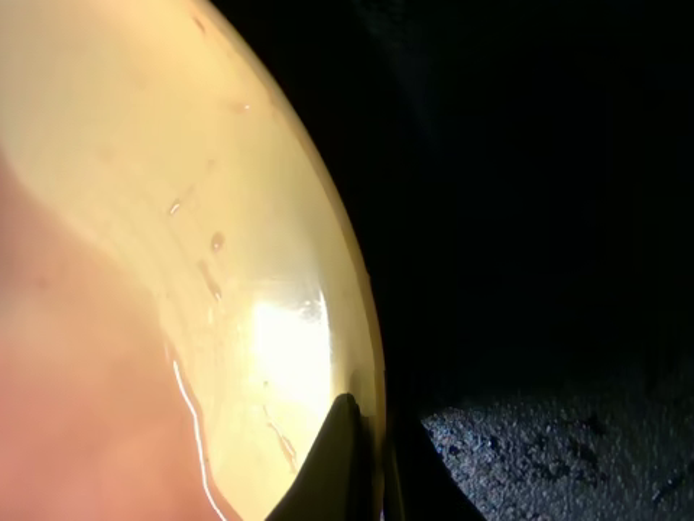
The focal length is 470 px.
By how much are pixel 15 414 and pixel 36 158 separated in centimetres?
6.7

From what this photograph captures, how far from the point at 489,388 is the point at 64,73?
0.343ft

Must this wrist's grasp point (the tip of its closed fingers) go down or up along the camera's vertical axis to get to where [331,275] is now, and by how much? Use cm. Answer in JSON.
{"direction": "up", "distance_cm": 3.2}

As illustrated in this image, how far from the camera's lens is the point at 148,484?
0.12 m

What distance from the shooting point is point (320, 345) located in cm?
9.3

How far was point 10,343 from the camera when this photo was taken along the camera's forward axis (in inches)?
4.58

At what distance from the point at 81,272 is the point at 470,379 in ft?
0.29

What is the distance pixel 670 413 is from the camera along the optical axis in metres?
0.08

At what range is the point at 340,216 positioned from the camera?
0.09 metres

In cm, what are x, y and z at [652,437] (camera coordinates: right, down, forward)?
(5.6, 3.3, 8.4)

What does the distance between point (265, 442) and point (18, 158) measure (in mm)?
82

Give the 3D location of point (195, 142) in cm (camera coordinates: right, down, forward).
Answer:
(-2.9, -2.3, 9.1)

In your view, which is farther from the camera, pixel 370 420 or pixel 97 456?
pixel 97 456

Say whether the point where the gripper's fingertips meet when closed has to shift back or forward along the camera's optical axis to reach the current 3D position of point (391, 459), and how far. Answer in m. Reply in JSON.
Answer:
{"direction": "back", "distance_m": 0.026}

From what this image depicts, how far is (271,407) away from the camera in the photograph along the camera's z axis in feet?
0.33

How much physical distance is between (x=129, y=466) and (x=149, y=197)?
6.8 cm

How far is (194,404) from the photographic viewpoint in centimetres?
10.8

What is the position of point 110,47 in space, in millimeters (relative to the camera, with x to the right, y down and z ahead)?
(-45, -41, 90)

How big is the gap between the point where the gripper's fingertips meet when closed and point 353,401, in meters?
0.01

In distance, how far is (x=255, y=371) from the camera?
0.328ft

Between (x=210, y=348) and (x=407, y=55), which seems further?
(x=210, y=348)

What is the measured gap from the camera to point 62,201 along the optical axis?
102mm

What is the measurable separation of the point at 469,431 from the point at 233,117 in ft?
0.25

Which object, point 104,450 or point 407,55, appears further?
point 104,450

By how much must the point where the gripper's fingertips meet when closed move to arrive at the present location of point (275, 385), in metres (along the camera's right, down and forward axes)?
(-0.017, -0.008, 0.004)
